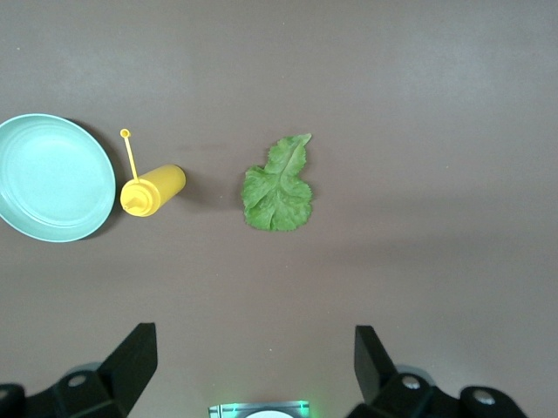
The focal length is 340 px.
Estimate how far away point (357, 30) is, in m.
0.495
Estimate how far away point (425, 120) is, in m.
0.531
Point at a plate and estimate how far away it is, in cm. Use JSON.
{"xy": [57, 173], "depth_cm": 52.7}
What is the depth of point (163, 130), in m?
0.523
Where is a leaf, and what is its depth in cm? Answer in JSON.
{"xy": [275, 196], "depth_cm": 54.4}
